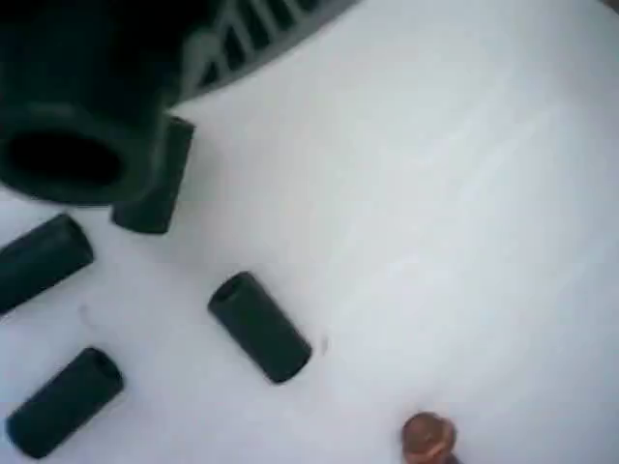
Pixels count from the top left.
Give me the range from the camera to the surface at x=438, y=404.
around 0.276 m
